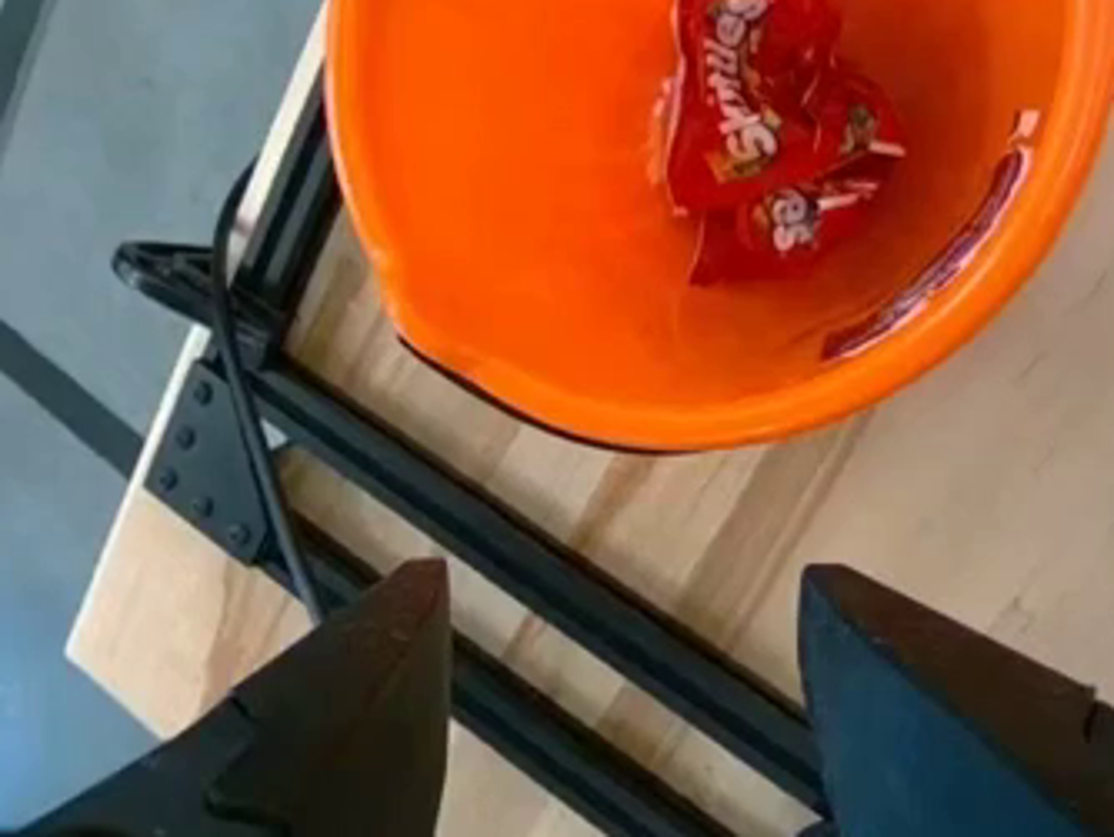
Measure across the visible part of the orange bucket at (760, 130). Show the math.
Real size ~ 16.1 cm
Edges: (335, 130), (1102, 130)
Size in the image = 1102 - 335 = 767 px
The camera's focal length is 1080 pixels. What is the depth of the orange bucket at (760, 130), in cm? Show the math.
Distance = focal length * real size / size in the image = 1080 * 16.1 / 767 = 22.7 cm
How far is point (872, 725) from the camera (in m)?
0.09
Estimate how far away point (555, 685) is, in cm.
39.4
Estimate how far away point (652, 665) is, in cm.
36.1
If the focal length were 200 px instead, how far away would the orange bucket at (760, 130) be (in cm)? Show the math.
Distance = focal length * real size / size in the image = 200 * 16.1 / 767 = 4.2 cm
